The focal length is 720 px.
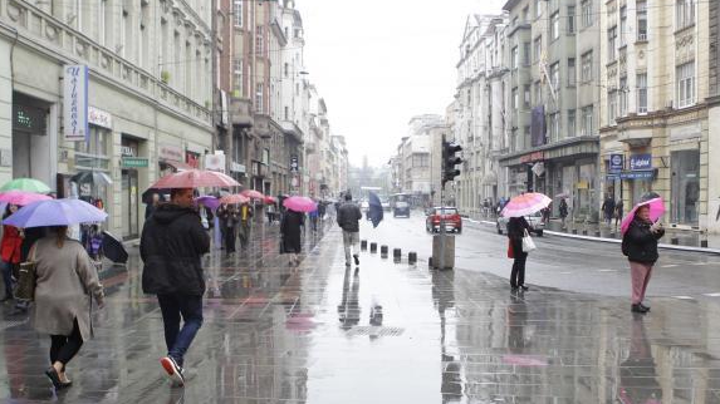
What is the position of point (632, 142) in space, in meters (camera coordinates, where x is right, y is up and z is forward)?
(14.30, 3.13, 37.55)

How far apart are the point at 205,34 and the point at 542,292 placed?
88.1 feet

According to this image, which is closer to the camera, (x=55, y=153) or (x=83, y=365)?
(x=83, y=365)

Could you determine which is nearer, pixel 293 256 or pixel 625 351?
pixel 625 351

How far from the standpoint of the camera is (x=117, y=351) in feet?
26.6

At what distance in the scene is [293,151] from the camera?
252 ft

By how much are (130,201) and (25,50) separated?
10.3 metres

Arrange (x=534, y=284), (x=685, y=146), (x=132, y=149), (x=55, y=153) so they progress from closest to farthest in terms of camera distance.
(x=534, y=284) → (x=55, y=153) → (x=132, y=149) → (x=685, y=146)

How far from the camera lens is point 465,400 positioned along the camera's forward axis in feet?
20.1

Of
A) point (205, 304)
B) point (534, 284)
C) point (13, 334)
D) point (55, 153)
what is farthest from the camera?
point (55, 153)

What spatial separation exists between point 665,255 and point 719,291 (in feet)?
32.5

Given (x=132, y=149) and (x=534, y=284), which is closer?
(x=534, y=284)

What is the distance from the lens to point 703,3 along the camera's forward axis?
31480 mm

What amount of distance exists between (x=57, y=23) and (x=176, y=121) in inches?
503

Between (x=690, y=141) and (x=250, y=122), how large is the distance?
936 inches

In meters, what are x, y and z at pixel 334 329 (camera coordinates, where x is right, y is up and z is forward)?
(-0.33, -1.68, 9.42)

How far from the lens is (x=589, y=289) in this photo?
46.4 ft

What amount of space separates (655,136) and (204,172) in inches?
1190

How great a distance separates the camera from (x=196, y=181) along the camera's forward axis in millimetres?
10596

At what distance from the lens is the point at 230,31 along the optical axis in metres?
42.6

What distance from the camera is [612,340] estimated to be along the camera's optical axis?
8686mm

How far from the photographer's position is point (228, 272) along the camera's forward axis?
1655 centimetres

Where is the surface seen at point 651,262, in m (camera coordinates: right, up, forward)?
(4.39, -0.92, 10.77)
